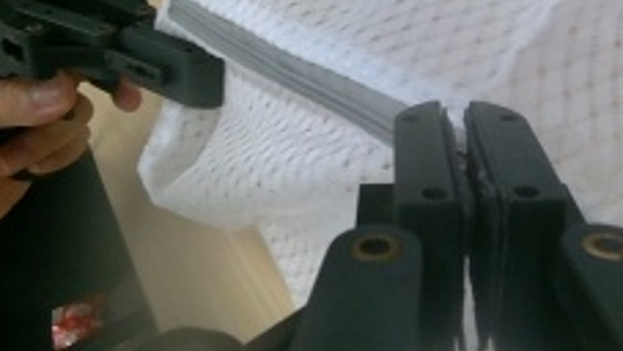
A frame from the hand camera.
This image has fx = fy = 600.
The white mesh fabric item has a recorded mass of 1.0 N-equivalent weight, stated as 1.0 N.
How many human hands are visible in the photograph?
One hand
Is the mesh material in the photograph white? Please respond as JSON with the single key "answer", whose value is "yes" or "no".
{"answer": "yes"}
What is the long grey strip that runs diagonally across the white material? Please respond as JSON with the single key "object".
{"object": "zipper"}
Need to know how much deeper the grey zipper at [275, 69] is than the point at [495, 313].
3.8 inches
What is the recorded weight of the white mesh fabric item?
1.0 N
